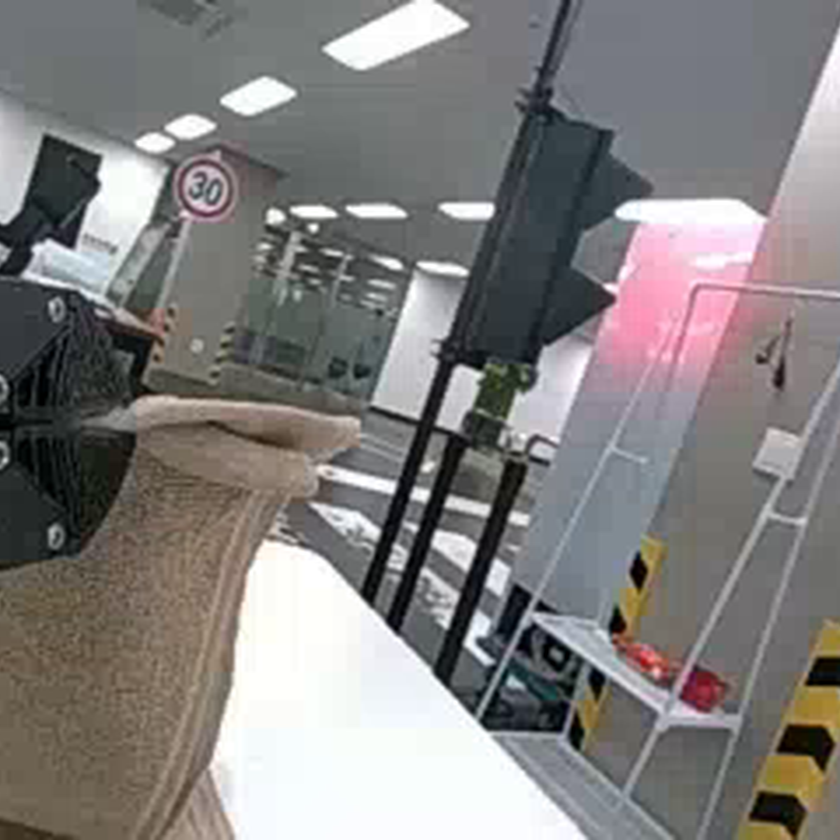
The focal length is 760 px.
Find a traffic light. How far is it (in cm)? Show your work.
Pixel: (530, 299)
Edges: (516, 357), (598, 126)
Size in pixels = sqrt((598 - 516)**2 + (357 - 126)**2) = 245 px
Real size ~ 69.5 cm
Depth = focal length * real size / size in pixels = 760 * 69.5 / 245 = 215.6 cm
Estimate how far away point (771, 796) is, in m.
1.899
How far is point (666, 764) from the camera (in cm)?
214.5
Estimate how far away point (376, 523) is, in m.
4.935
